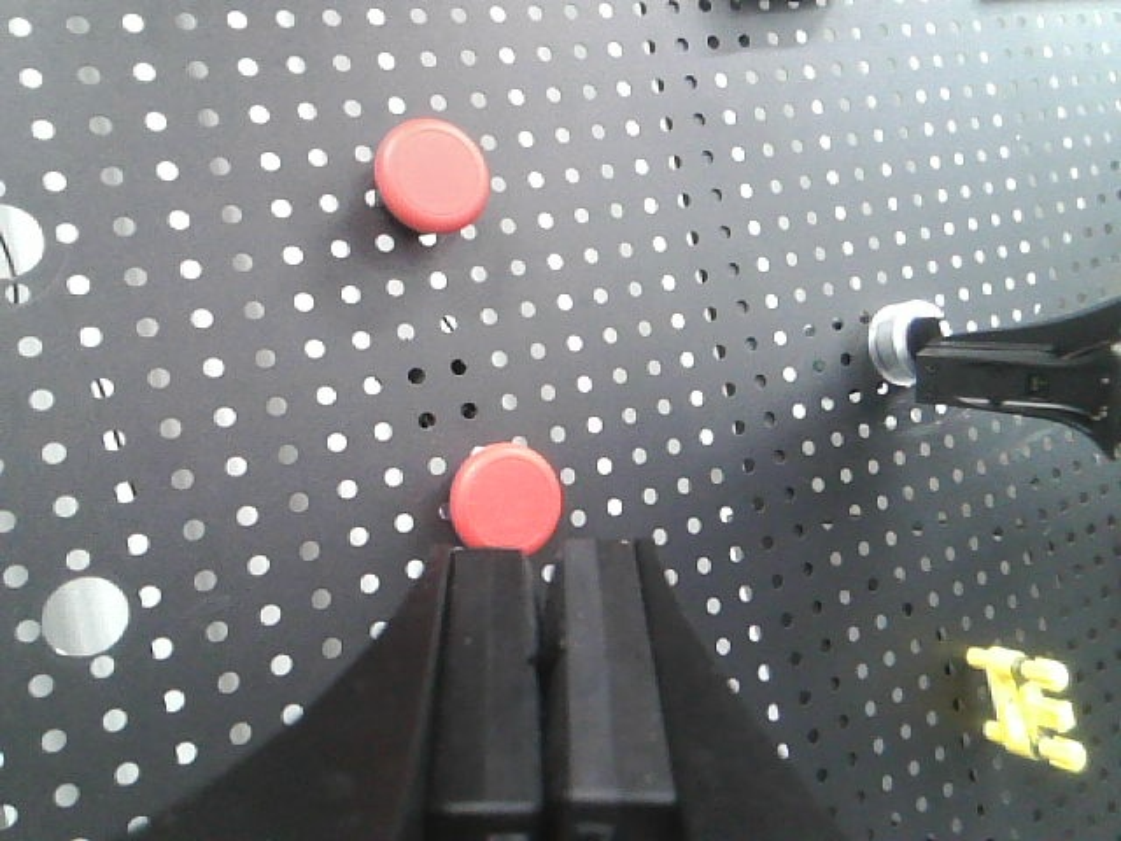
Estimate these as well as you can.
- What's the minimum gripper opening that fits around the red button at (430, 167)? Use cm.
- My estimate is 3.8 cm.
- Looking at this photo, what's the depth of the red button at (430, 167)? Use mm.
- 285 mm or so.
